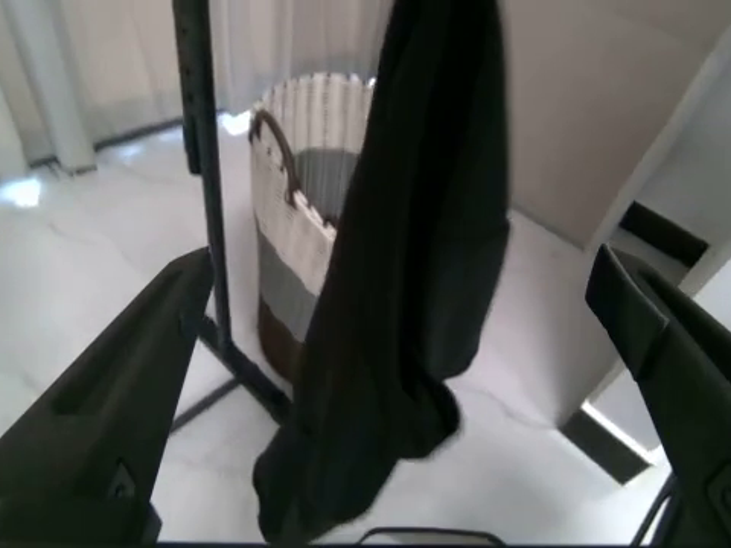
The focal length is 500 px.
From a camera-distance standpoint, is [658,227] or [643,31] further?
[658,227]

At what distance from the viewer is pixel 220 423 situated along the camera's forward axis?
859mm

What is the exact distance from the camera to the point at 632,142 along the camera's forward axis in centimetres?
117.4

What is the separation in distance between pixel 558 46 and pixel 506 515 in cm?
105.5

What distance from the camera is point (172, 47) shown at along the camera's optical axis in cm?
130.2

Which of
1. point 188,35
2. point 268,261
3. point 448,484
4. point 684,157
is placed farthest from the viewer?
point 684,157

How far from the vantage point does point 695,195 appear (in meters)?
1.288

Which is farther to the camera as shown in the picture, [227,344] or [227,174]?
[227,174]

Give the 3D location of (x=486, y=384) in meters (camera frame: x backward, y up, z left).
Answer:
(-1.009, -0.226, -0.248)

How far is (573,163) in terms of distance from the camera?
1.282 metres

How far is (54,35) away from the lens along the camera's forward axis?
3.380 ft

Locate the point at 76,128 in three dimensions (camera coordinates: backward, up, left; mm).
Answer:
(-1167, 348, 690)

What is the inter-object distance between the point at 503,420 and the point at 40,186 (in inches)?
47.03

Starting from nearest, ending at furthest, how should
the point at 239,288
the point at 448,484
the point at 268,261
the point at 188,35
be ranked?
the point at 188,35 → the point at 268,261 → the point at 448,484 → the point at 239,288

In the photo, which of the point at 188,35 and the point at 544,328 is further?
the point at 544,328

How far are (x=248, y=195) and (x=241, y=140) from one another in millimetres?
265

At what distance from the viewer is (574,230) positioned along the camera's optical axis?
4.443 ft

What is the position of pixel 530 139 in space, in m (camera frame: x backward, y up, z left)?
(-1.324, 0.362, -0.444)

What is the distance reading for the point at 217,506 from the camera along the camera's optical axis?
768 millimetres

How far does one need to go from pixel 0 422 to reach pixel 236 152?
88.5cm

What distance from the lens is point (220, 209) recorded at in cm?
68.3

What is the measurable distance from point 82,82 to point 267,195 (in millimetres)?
832

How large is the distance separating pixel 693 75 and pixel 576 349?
64.4 cm
